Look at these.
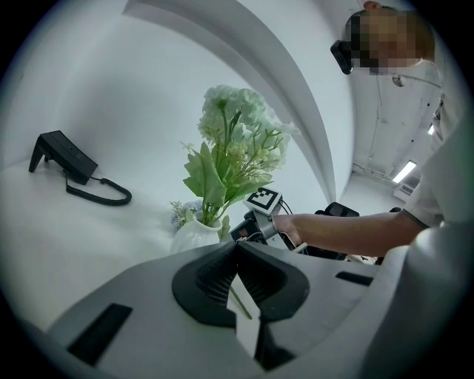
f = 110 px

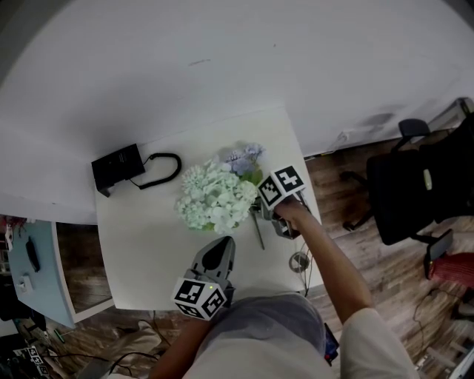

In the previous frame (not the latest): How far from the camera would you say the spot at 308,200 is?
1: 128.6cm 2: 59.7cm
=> 1: 128.6cm
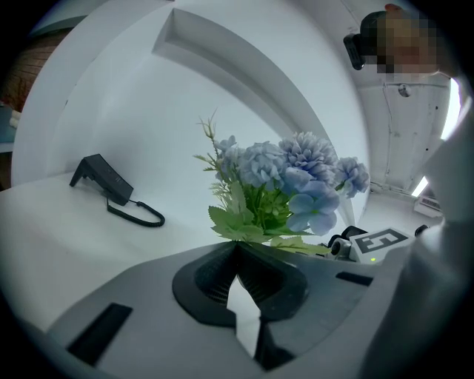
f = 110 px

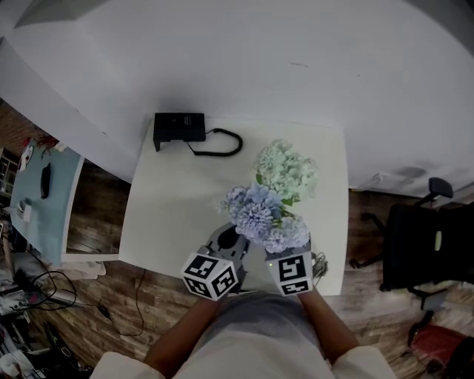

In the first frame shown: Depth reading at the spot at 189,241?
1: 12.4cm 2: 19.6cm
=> 1: 12.4cm
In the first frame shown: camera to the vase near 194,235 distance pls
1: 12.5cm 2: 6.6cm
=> 1: 12.5cm
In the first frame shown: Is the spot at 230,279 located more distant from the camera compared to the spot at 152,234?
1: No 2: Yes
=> 1: No
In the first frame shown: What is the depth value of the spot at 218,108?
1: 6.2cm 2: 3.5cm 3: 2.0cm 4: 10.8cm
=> 4: 10.8cm
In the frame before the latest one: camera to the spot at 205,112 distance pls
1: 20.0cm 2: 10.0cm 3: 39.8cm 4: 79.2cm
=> 3: 39.8cm
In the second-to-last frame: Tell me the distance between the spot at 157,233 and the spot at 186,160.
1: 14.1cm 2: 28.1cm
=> 2: 28.1cm
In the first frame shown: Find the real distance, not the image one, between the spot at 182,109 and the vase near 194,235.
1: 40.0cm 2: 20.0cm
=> 1: 40.0cm
